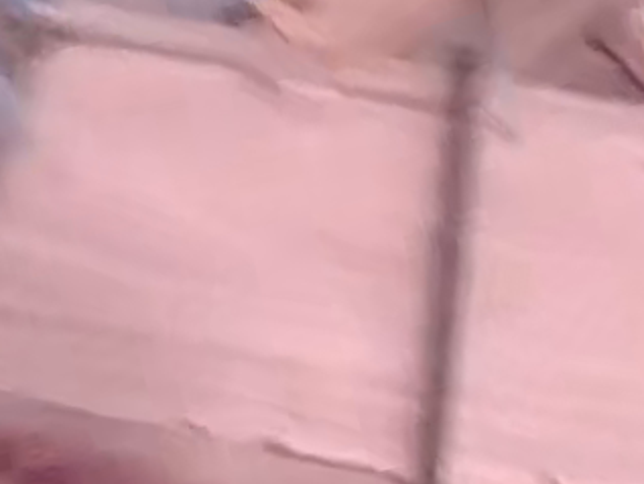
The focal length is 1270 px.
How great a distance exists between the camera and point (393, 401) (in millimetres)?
715

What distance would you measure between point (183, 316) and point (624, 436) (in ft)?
0.878

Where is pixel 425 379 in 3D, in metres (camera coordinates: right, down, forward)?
(0.057, 0.078, 0.724)

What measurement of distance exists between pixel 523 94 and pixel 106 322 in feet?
1.116

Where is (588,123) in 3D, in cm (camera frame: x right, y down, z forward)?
(17.5, -7.8, 88.8)

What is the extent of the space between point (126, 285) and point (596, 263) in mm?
304

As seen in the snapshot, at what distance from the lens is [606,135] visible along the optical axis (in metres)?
0.888

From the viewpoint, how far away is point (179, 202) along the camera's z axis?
2.522ft

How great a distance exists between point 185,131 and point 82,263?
11.4cm

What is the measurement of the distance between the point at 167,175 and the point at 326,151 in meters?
0.102

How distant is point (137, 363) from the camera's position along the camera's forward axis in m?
0.719

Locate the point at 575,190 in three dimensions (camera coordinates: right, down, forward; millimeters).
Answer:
(164, -32, 865)

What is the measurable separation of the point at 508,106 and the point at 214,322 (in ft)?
0.899

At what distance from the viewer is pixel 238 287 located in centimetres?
74.5

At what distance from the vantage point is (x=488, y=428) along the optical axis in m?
0.750

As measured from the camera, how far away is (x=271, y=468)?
702 millimetres

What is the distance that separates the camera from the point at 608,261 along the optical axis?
0.840 meters

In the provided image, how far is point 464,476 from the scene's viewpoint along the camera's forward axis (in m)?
0.728
